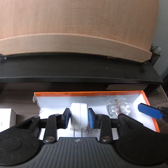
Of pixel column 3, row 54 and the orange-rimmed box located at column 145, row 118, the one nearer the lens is pixel column 3, row 54.
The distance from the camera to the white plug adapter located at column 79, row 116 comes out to 0.13 metres.
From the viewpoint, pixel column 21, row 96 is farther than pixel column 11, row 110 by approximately 0.05 metres.
